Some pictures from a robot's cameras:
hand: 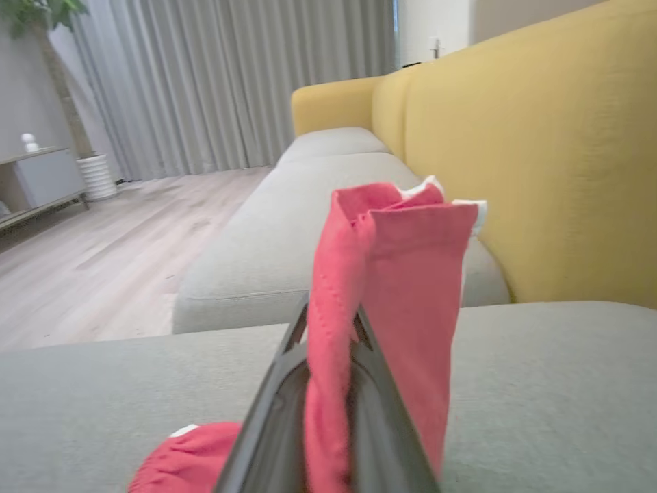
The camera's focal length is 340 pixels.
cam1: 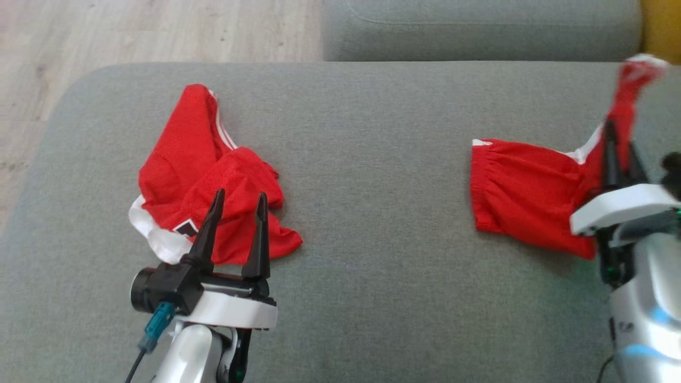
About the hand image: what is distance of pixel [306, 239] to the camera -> 0.62 metres
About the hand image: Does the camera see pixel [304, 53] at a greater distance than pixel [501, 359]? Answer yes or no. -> yes
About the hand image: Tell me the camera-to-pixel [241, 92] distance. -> 3.30 metres
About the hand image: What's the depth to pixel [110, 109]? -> 3.36 metres
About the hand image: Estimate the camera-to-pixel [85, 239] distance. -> 1.98 metres
